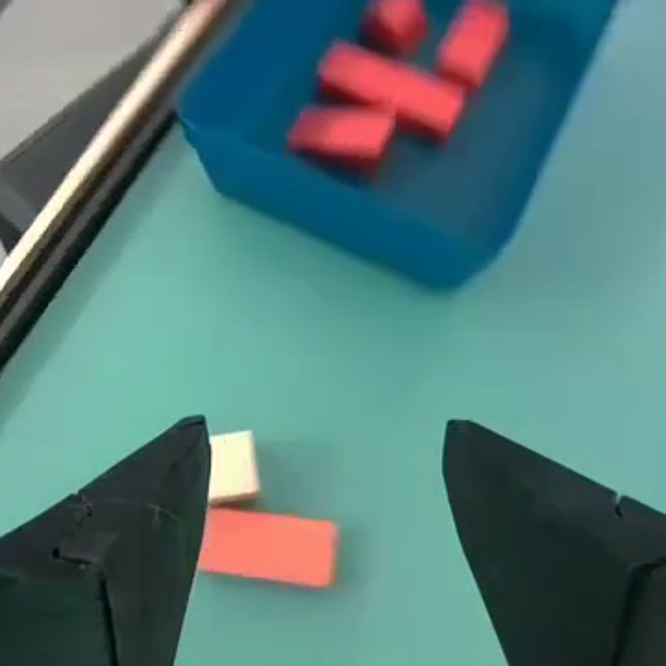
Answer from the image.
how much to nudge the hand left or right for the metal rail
left: 158 mm
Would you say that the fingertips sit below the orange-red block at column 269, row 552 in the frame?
no
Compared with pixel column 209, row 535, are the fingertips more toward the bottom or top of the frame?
top
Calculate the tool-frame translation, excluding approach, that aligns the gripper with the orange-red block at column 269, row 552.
left: 14 mm; down: 136 mm
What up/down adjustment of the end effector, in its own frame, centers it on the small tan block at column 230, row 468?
down: 99 mm
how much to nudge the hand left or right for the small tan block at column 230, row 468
left: 32 mm
